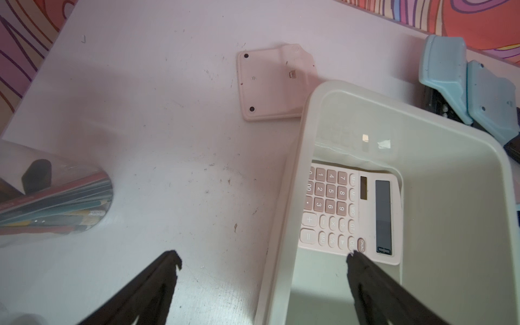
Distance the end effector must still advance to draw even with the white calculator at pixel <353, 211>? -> 0.142 m
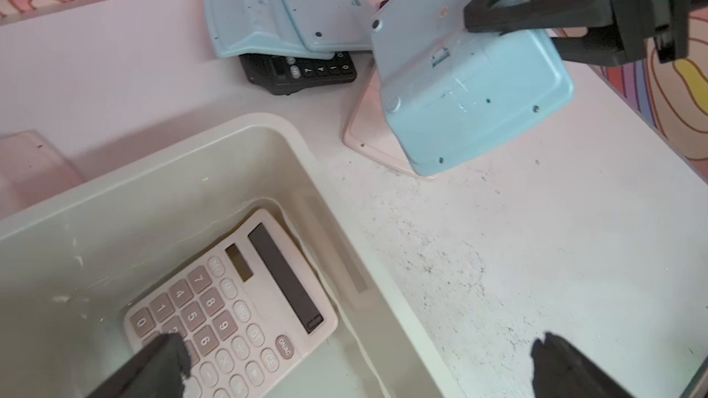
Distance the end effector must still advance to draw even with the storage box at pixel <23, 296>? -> 0.109 m
